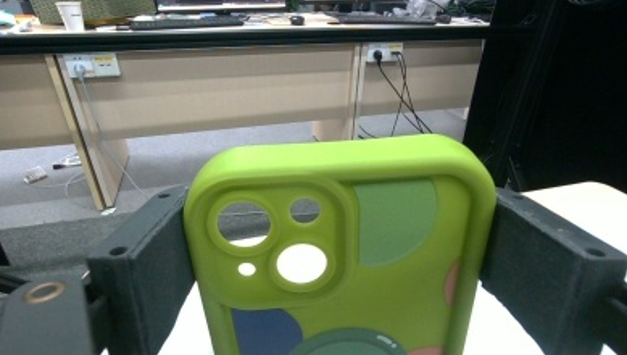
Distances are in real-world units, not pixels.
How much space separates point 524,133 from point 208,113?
131.3cm

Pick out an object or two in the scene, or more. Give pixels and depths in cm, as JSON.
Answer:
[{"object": "case", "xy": [344, 258], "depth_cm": 8.9}]

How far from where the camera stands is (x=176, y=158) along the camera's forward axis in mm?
2060

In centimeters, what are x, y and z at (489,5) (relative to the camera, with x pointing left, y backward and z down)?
(-87.9, -176.6, -86.1)

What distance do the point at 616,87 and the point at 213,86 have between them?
1.419 metres

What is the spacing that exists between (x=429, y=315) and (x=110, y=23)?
1.641 m

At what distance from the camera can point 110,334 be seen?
0.068 meters

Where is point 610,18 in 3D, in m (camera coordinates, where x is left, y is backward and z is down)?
(-0.877, -1.053, -0.470)

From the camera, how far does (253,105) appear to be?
159.8 cm

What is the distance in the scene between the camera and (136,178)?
1.854 meters

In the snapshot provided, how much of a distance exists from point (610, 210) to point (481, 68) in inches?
35.38

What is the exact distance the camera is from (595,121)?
3.774 feet

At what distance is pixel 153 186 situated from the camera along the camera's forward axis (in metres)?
1.788

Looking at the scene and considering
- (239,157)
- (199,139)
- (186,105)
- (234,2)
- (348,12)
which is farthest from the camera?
(199,139)

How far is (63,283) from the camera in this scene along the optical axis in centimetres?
6.2

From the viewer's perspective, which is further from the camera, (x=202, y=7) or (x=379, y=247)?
(x=202, y=7)

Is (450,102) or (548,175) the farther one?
(450,102)

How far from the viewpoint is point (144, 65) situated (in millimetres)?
1371
